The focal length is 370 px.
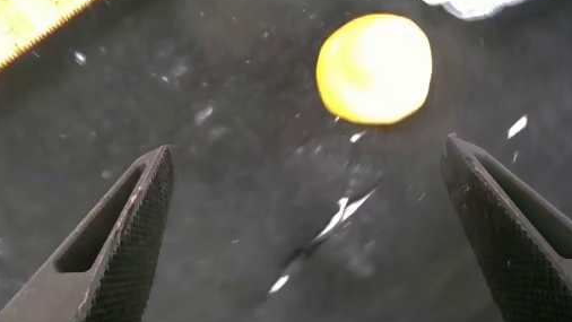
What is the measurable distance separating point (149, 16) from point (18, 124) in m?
0.111

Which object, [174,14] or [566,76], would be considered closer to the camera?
[174,14]

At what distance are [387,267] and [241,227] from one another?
0.348 ft

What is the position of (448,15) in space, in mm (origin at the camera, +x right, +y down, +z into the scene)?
(125, -112, 284)

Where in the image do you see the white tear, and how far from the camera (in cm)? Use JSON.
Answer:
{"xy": [336, 215], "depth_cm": 25.5}

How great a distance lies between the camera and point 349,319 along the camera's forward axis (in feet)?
0.818

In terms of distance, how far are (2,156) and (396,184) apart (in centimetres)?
26.3

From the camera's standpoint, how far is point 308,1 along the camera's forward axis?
10.52 inches

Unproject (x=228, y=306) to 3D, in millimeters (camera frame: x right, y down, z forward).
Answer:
(-38, 96, 238)

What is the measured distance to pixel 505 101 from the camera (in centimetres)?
28.4

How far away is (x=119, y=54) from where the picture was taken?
0.243 metres

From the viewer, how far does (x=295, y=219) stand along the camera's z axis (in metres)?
0.251

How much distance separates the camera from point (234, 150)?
24.9cm

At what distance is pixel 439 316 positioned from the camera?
0.260 metres

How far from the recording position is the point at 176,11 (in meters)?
0.252

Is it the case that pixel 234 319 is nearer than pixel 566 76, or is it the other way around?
pixel 234 319

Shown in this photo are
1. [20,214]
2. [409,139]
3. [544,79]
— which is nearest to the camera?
[20,214]

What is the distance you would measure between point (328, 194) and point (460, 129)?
0.114m
